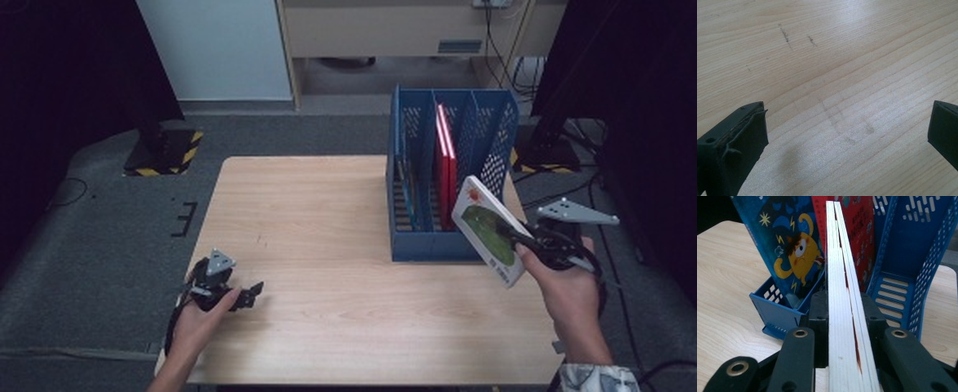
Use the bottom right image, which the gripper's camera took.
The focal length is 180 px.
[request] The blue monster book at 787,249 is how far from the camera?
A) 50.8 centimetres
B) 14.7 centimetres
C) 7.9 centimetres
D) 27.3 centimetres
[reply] D
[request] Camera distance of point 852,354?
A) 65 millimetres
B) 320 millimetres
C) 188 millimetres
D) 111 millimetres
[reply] A
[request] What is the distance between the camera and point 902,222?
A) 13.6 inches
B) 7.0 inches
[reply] A
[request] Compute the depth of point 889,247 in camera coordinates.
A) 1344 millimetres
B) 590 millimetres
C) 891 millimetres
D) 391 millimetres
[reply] D
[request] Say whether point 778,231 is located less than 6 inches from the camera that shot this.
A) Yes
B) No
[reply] B
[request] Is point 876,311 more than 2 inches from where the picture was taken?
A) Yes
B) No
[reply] A
